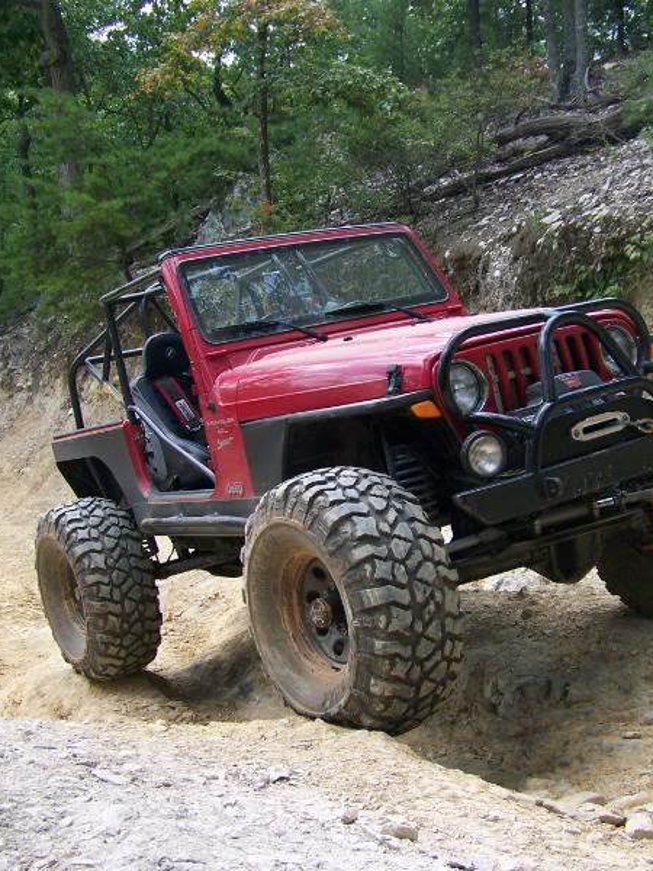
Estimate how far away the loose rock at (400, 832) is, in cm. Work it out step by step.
Edge pixels: (382, 827), (418, 833)
Physical span ≈ 9.2 cm
Apparent span = √((418 − 382)² + (833 − 827)²) = 36 px
Focal length ≈ 1170 px
Distance = focal length × physical span ÷ apparent span = 1170 × 9.2 ÷ 36 = 299.0 cm
